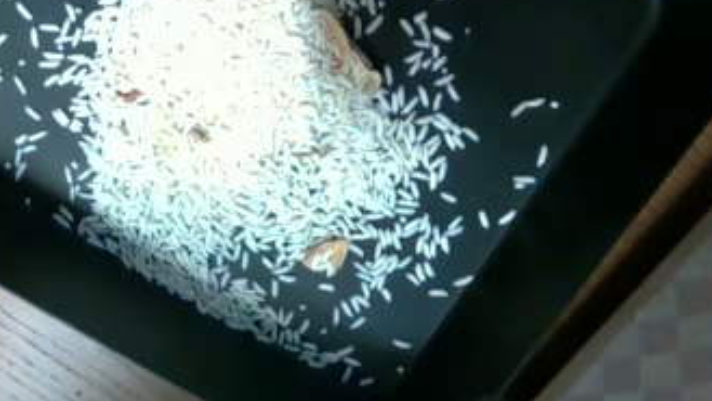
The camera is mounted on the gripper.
### Estimate, in the real 3D scene, the distance from the spot at (x=98, y=367) to the spot at (x=397, y=291). Give it in centimetres. Roughly is fine. Spell it out.
Eleven centimetres.

### Please tell me the depth of the spot at (x=98, y=367) as seen from the camera. Give it in centimetres. Roughly is fine. Spell it out.
Twenty-five centimetres.

### How far is the spot at (x=195, y=347) from where the picture was taken? Give it in centimetres. Roughly is fine. Spell it out.
Twenty-three centimetres.

### What distance separates the spot at (x=42, y=213) from the camera? Give it in centimetres. Roughly is fine. Spell it out.
Twenty-three centimetres.

### What distance is the spot at (x=377, y=7) from the camera at? Give it in centimetres. Roughly is fine. Spell it out.
Twenty-two centimetres.

